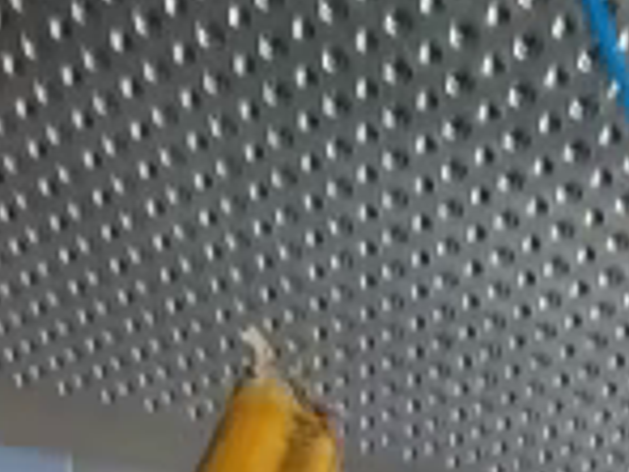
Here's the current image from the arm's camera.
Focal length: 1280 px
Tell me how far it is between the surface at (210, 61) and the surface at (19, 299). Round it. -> My estimate is 19 cm.
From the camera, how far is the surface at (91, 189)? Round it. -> 49 cm.
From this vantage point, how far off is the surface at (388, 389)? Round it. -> Around 55 cm.
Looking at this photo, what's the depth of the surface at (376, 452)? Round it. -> It's about 59 cm away.
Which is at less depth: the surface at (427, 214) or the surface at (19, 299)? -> The surface at (427, 214) is nearer the lens.
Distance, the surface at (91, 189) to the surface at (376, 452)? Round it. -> Looks like 19 cm.
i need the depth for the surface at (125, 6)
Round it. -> 42 cm.
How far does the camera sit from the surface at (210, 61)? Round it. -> Estimated at 42 cm.
